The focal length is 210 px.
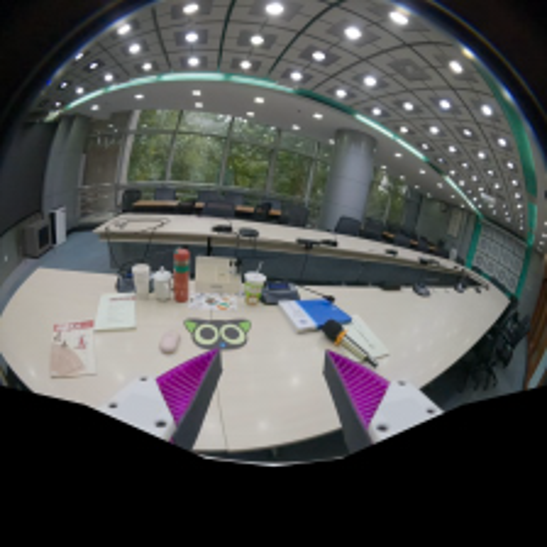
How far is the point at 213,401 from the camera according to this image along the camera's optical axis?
0.46 metres

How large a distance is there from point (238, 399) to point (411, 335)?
90.9 cm

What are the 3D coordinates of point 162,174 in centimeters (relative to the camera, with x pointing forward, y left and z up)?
(441.8, 279.8, 246.5)

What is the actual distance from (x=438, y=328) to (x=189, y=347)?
136.4 centimetres

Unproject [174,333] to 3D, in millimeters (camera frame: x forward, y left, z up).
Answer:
(633, 328, -200)

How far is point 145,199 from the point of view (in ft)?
14.58

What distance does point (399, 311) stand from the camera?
114.8cm

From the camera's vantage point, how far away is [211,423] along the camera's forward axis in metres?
0.40

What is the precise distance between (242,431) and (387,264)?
126.81 inches

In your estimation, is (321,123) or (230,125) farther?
(230,125)

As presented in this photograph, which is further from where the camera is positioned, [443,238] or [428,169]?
[443,238]

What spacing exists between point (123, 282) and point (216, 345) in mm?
562

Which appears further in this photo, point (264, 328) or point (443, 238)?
point (443, 238)

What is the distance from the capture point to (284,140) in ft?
16.40

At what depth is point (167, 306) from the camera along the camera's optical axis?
79.4 cm

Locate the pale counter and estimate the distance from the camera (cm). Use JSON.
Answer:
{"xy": [257, 416], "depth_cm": 44.7}

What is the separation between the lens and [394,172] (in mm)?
5897

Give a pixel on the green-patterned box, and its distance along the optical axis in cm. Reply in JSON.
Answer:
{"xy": [218, 330], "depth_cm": 73.4}

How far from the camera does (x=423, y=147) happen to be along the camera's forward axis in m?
3.35
